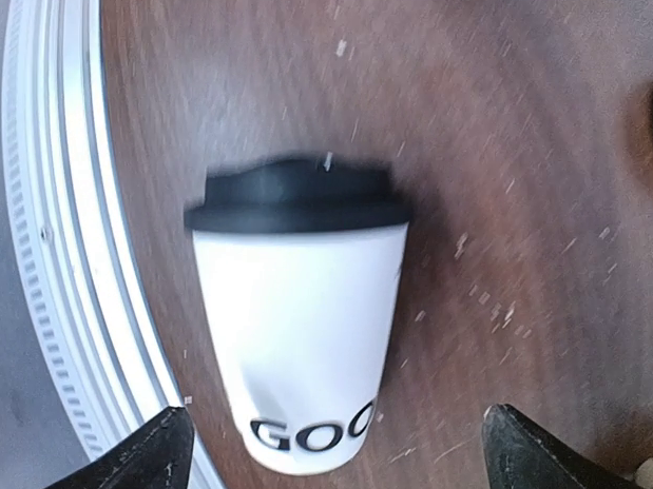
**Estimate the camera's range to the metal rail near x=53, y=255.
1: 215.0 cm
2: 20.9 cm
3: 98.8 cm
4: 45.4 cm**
2: 20.9 cm

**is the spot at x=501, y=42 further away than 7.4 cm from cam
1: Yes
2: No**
1: Yes

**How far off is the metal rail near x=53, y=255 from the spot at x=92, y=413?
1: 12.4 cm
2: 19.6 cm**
1: 12.4 cm

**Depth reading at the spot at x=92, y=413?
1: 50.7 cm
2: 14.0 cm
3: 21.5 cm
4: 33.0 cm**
3: 21.5 cm

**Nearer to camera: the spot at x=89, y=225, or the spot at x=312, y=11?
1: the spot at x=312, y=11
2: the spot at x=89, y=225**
1: the spot at x=312, y=11

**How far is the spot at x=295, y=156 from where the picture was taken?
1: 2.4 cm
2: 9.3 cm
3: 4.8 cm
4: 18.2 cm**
4: 18.2 cm

